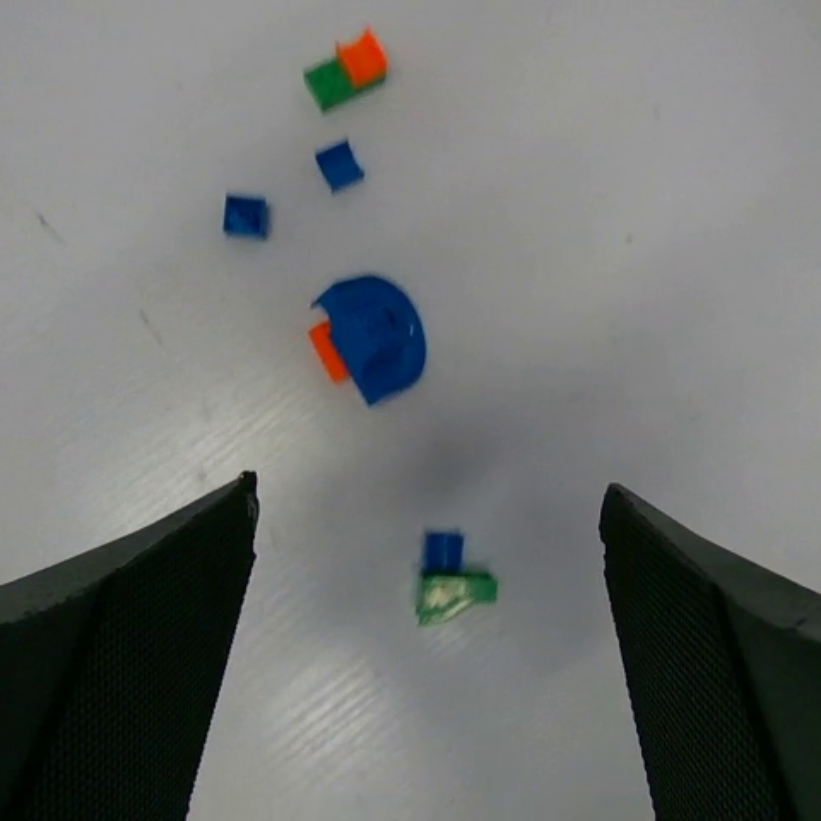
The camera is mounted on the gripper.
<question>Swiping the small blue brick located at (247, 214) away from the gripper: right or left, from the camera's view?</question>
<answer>left</answer>
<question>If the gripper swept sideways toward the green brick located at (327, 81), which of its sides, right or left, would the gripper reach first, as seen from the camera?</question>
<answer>right</answer>
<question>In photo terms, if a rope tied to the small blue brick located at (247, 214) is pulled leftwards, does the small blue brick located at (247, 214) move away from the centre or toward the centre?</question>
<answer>away from the centre</answer>
